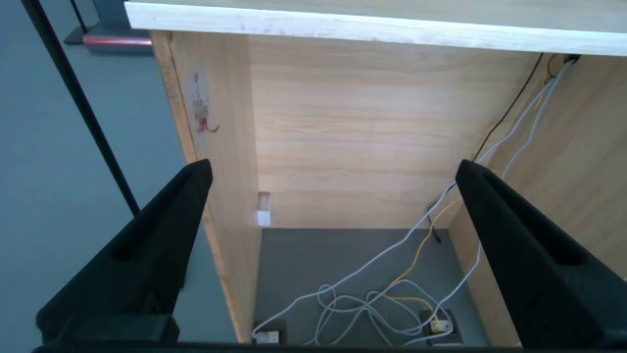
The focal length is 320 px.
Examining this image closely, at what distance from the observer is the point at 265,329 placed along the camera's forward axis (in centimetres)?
103.0

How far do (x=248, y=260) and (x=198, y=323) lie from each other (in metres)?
0.35

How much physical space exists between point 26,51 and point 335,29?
234.5 cm

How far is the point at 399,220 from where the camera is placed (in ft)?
4.10

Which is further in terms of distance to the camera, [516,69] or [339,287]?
[339,287]

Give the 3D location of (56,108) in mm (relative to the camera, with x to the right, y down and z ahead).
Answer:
(-1229, -388, 1618)

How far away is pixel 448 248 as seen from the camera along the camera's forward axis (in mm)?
1250

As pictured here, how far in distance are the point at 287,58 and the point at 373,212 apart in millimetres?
645

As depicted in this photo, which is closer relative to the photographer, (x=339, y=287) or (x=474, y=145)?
(x=474, y=145)

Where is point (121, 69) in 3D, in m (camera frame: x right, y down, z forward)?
(-1.077, -0.677, 1.896)

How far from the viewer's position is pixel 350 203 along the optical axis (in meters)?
1.17

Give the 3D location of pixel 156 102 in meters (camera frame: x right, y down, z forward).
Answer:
(-0.816, -0.449, 1.750)

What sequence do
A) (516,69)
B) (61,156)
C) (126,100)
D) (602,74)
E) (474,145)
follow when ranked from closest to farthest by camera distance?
1. (602,74)
2. (516,69)
3. (474,145)
4. (61,156)
5. (126,100)

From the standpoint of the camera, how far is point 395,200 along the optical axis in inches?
46.09

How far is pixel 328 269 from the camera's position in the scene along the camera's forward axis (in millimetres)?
1167

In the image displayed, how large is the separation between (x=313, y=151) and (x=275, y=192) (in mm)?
209

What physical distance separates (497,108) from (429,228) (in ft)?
1.74

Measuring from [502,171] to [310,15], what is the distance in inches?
37.26

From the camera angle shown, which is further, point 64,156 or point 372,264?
point 64,156

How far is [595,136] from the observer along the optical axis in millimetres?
730

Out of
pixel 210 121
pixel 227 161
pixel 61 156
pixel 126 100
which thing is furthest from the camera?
pixel 126 100

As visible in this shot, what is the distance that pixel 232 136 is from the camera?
22.97 inches

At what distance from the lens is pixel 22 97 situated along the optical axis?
1644 millimetres
